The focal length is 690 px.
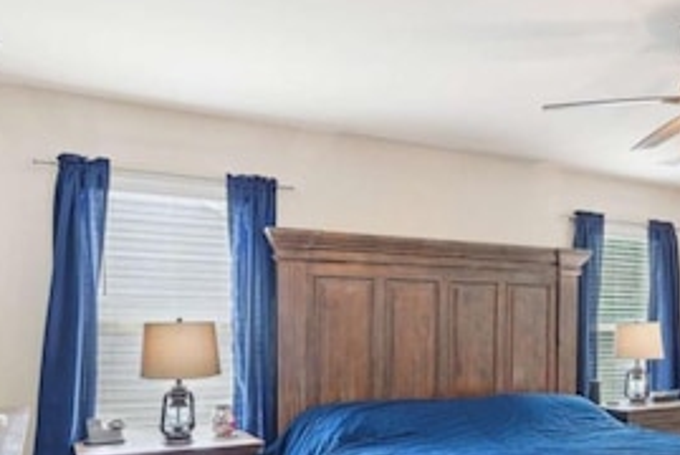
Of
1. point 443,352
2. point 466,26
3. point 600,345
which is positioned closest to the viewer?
point 466,26

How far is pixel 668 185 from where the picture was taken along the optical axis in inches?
212

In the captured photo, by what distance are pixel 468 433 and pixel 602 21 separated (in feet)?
6.95

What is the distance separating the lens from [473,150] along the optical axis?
4686 mm

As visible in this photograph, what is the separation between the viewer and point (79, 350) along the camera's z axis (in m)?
3.63

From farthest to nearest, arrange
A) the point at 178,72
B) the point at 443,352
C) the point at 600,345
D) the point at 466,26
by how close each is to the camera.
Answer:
1. the point at 600,345
2. the point at 443,352
3. the point at 178,72
4. the point at 466,26

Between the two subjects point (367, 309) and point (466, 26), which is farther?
point (367, 309)

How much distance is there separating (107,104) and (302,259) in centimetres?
125

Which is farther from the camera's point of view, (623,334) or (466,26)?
(623,334)

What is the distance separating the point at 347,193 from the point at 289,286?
73cm

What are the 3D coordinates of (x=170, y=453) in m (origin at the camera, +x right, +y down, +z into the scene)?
(-0.75, 1.04, 3.20)

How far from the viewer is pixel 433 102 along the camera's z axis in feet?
12.2

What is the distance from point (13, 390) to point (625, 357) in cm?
371

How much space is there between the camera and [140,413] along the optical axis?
3.87 m

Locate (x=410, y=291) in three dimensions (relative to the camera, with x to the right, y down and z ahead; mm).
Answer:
(457, 413, 4250)

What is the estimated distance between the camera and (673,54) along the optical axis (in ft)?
9.40

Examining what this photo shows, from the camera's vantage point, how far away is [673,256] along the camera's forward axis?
17.2 feet

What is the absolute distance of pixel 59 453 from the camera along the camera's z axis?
3.53 m

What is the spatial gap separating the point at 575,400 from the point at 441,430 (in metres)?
1.06

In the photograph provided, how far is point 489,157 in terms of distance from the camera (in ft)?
15.8

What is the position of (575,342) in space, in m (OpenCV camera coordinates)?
(1.67, 0.81, 4.61)

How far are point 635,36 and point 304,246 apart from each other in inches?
82.5

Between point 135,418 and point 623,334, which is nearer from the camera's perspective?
point 135,418
